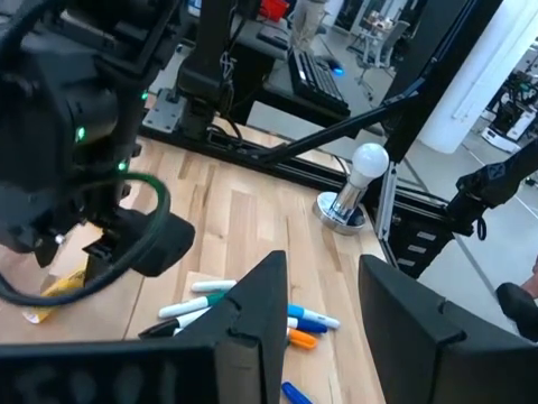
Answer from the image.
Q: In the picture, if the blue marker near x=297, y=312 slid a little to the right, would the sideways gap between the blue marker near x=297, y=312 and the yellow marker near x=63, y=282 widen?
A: yes
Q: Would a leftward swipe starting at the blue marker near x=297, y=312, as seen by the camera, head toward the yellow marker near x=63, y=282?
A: yes
